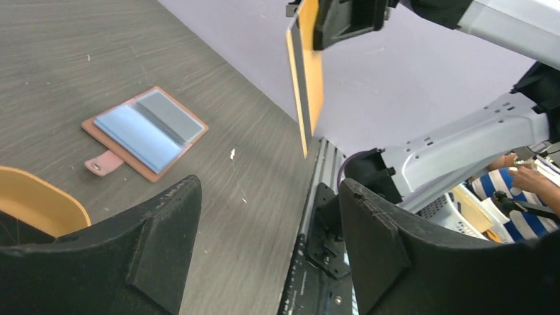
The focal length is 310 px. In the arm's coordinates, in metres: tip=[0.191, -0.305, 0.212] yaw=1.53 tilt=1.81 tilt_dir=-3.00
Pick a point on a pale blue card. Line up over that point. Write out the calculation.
Pale blue card: pixel (134, 134)
Spot straight below the gripper: below the picture
Gap right in the picture ~ -0.082 m
Gap up in the picture ~ 0.206 m
Picture right, in the arm's axes = (cos(yaw), sin(yaw)) = (cos(1.53), sin(1.53)) = (0.041, 0.999)
Picture up, in the arm's axes = (-sin(yaw), cos(yaw)) = (-0.999, 0.041)
Move = gap right * picture right + gap up * picture up = -0.082 * (0.041, 0.999) + 0.206 * (-0.999, 0.041) = (-0.209, -0.073) m
Goal = tip + move = (0.191, -0.305) + (-0.209, -0.073) = (-0.018, -0.378) m
Length of the move = sqrt((-0.209)**2 + (-0.073)**2) = 0.221 m
Lined up to begin with (within 0.02 m)? 0.221 >= 0.02, so no
